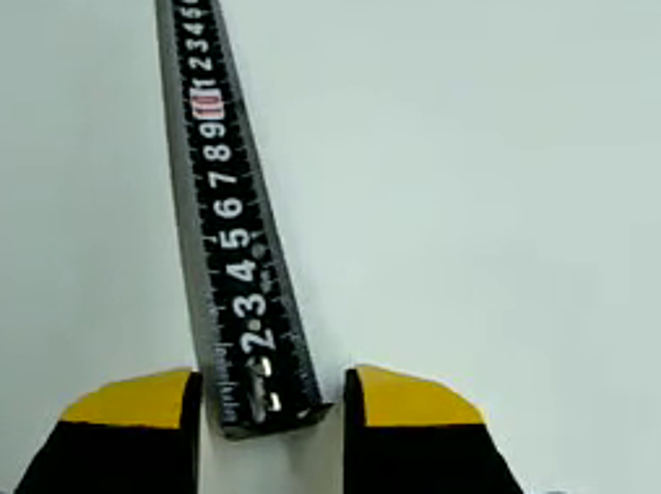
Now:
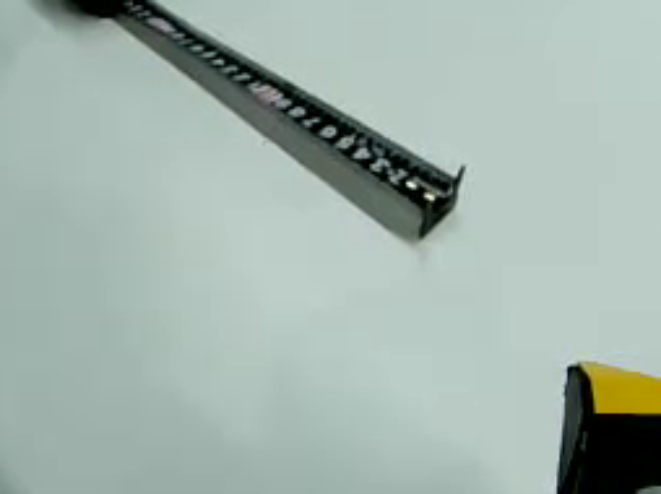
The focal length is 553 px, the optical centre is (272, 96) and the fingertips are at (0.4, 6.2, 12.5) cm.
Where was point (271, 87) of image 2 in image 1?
[221, 95]
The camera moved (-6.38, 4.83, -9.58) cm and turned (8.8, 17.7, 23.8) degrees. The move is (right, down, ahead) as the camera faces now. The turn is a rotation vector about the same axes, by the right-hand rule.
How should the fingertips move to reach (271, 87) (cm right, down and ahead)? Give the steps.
Same point in image 1: (221, 95)
Lens distortion: small
Without the rotation = (221, 95) rotated by (-8.8, -17.7, -23.8) degrees = (63, 242)
Parallax in x = 63 - 271 = -208 px
Pixels from centre = 63 - 272 = -209 px
Depth = (focal length × move right - pixels from centre × move ahead) / parallax = (553 × (-6.38) - (-209) × (-9.58)) / (-208) = (-3528.14 - 2002.22) / (-208) = -5530.36 / (-208) = 26.6 cm
Right of the camera = (x - centre x) × depth / focal length = (271 - 272) × 26.6 / 553 = 0.0 cm
Down from the camera = (y - centre y) × depth / focal length = (87 - 96) × 26.6 / 553 = -0.4 cm
From the fingertips = (right, down, depth) - fingertips = (0.0, -0.4, 26.6) - (0.4, 6.2, 12.5) = (-0.4, -6.6, 14.1) cm
Would the fingertips close on that exact spot? no
